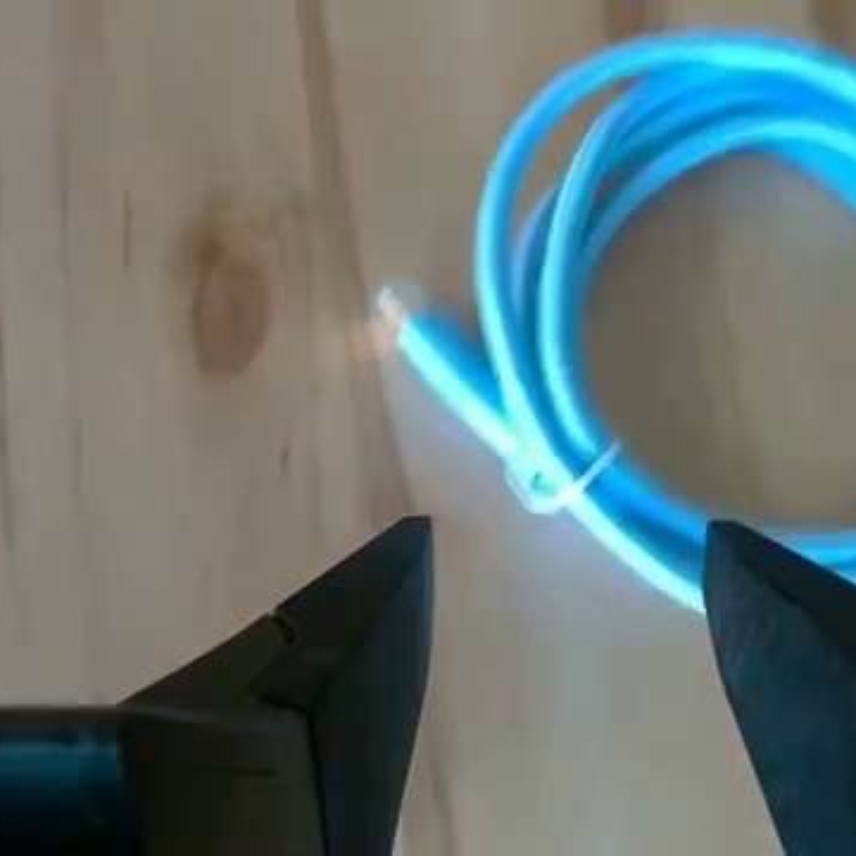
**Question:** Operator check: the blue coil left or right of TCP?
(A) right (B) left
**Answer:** (A)

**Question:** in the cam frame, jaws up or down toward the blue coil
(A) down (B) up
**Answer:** (B)

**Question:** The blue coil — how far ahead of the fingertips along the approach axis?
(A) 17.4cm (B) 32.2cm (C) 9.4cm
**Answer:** (C)

